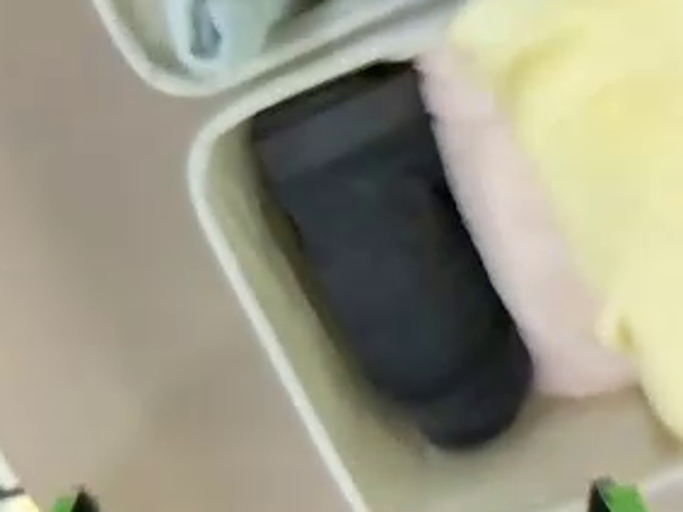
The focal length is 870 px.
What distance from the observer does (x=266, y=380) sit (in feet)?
1.712

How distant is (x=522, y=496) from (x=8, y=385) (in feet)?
1.145

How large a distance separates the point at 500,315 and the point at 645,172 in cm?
12.3

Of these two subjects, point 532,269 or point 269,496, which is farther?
point 269,496

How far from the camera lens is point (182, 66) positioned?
32.8 cm

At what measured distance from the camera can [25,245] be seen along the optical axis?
0.513 m

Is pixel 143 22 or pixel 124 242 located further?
pixel 124 242

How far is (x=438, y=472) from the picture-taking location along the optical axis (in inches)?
16.90

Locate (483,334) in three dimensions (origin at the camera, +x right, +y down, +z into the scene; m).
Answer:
(0.067, 0.037, 0.408)

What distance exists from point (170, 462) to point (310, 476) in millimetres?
93

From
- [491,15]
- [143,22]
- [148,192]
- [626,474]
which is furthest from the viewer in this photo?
[148,192]

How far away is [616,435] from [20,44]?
37.9cm

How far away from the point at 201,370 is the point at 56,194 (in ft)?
0.448

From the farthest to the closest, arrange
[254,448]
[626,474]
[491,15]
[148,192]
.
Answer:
[254,448], [148,192], [626,474], [491,15]

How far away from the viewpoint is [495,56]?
0.307 m

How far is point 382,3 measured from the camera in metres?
0.307

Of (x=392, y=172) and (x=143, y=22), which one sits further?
(x=392, y=172)

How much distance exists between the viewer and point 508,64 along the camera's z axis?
0.307 metres

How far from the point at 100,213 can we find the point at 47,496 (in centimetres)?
22.5

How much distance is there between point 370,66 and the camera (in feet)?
1.227

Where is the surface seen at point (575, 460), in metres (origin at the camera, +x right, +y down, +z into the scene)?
(0.109, 0.095, 0.394)

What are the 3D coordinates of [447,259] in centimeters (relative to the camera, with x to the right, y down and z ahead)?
(4.8, 0.2, 39.7)

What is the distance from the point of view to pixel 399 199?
0.384 meters
